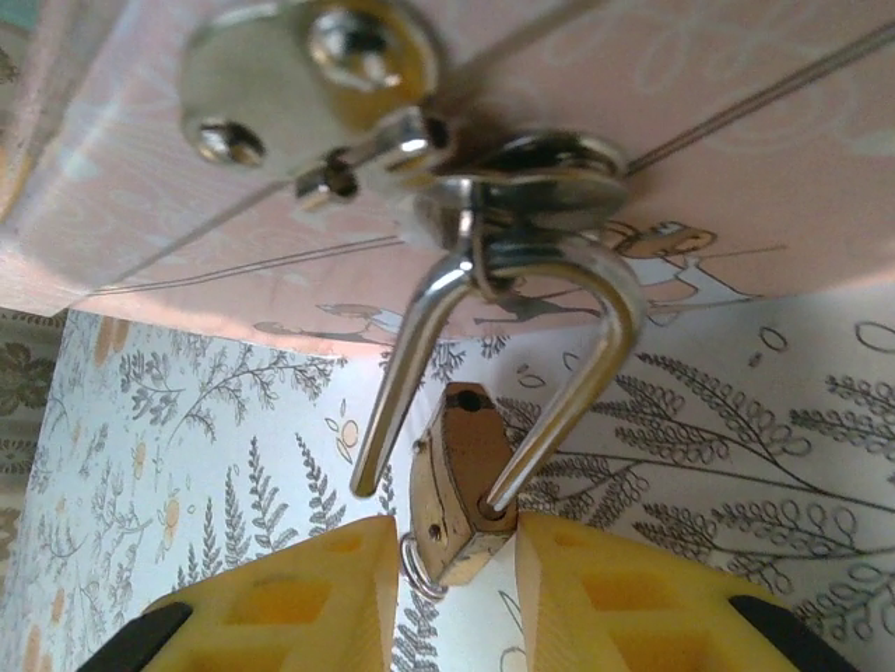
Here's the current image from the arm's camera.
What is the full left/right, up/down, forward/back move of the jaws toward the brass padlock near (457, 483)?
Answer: left by 0.0cm / up by 1.1cm / forward by 0.2cm
